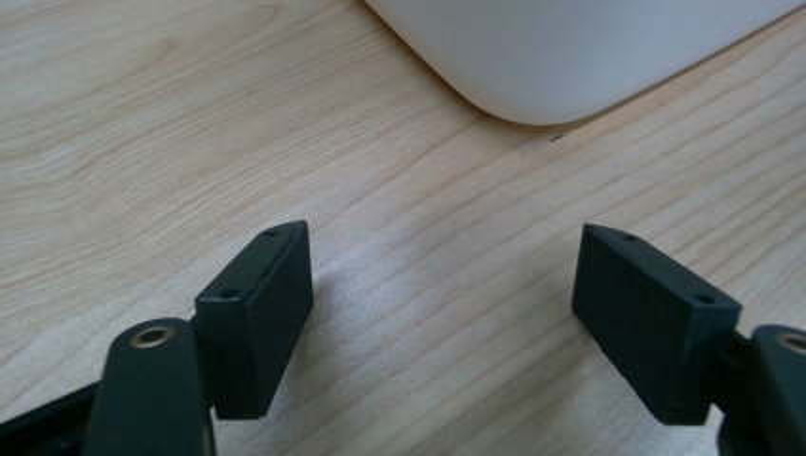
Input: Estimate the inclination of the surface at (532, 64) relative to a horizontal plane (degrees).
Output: 89°
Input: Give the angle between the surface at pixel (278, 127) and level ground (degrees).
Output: 0°
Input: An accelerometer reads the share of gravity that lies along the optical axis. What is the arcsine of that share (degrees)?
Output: 61°
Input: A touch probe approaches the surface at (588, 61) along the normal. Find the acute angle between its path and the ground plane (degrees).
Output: 0°
